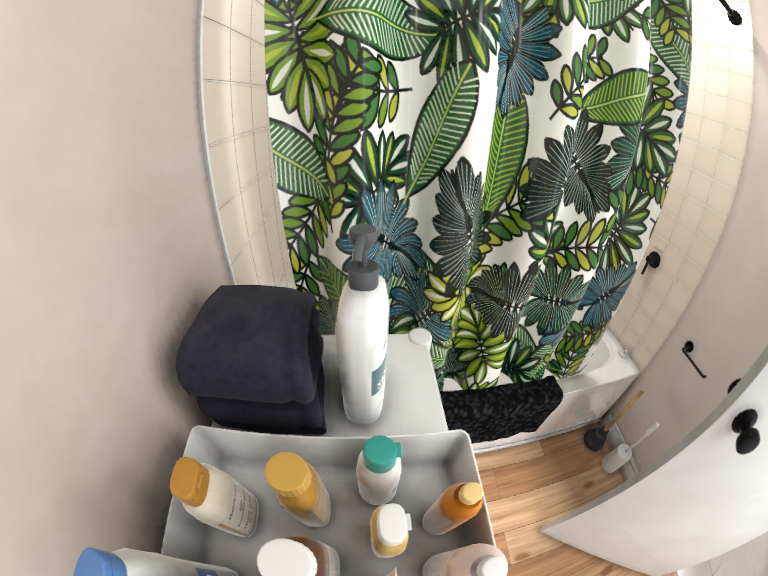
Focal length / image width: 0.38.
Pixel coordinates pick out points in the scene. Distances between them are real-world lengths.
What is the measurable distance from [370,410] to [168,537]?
297mm

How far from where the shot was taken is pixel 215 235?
436mm

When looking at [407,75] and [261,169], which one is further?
[261,169]

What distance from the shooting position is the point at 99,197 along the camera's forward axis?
171 millimetres

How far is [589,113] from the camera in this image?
0.46 meters

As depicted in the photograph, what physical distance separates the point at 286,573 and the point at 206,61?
59.1 centimetres

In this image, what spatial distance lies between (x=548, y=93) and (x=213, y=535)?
868 millimetres

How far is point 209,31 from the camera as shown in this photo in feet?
0.88

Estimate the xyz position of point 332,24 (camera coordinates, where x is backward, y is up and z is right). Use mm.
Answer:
(-321, 416, -81)

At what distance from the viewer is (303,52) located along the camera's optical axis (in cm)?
38.3

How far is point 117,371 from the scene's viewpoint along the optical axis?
0.20 metres

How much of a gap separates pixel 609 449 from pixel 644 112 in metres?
1.48

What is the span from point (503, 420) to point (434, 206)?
0.79 meters

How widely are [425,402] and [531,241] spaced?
0.42 metres

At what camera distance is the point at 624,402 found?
100.5 centimetres

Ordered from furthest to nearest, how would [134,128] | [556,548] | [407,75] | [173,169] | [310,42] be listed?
[556,548]
[407,75]
[310,42]
[173,169]
[134,128]

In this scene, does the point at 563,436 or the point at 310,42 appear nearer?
the point at 310,42

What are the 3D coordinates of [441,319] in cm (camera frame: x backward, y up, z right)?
(-69.9, -7.7, 14.1)

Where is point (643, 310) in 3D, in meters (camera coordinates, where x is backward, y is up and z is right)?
(-0.943, -0.102, 1.172)

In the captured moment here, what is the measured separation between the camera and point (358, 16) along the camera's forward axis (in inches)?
11.99

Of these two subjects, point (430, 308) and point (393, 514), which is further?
point (430, 308)

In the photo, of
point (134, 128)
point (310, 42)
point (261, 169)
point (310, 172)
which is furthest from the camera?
point (261, 169)

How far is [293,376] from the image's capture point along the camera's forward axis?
11.10 inches
